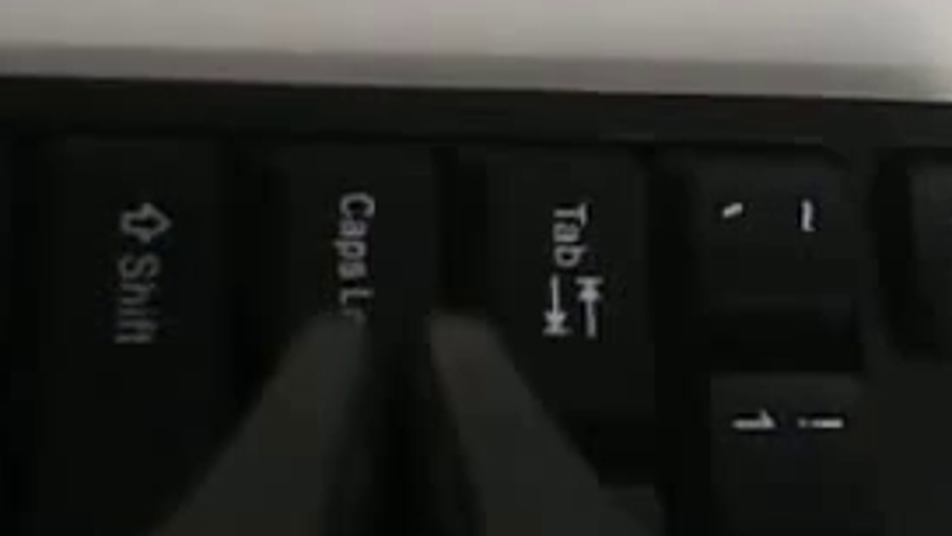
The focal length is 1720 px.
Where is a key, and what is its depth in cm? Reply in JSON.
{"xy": [138, 397], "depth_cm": 14.4}
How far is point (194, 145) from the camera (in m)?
0.153
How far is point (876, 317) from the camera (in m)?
0.156
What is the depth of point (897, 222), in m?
0.158
